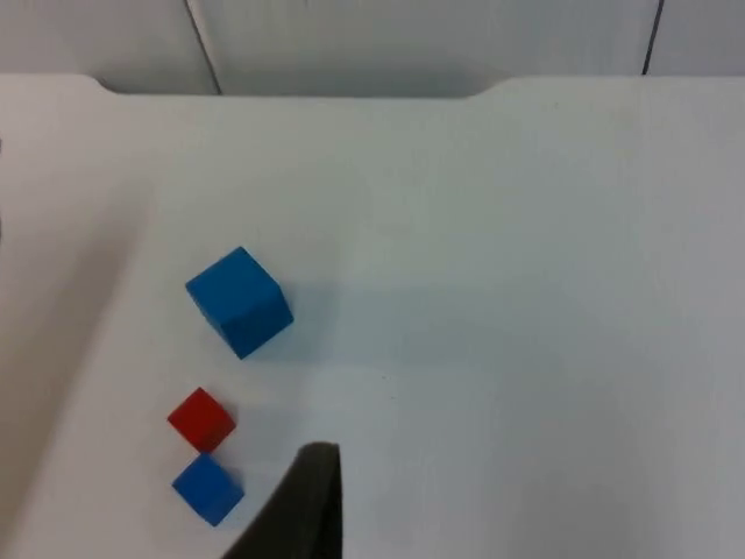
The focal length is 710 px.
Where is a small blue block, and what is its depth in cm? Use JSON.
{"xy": [205, 486], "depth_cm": 44.0}
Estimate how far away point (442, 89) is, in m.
0.682
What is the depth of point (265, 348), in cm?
52.2
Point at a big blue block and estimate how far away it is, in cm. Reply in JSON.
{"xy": [236, 296], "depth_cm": 48.7}
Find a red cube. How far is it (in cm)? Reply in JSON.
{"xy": [203, 422], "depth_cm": 46.8}
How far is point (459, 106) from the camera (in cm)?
64.0
